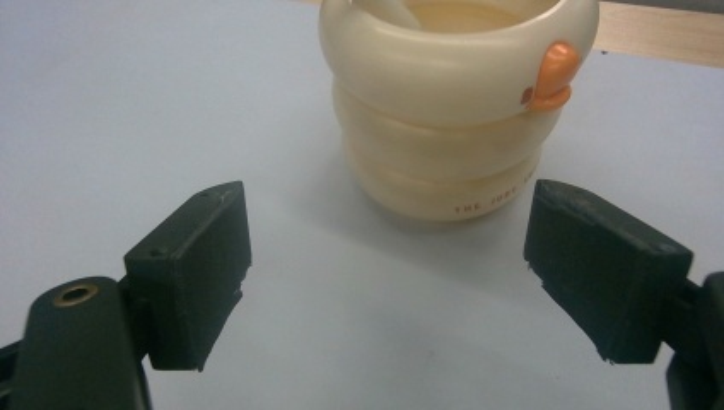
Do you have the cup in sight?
Yes.

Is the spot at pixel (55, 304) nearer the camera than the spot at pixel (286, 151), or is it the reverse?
The spot at pixel (55, 304).

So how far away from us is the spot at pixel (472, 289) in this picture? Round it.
17 cm.

